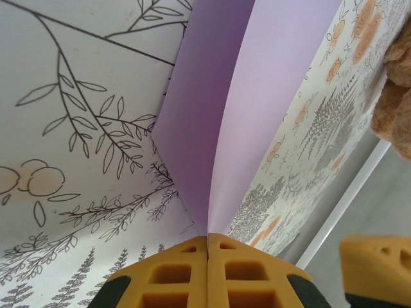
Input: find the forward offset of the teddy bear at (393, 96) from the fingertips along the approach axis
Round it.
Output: 0.27 m
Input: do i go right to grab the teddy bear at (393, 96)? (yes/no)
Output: yes
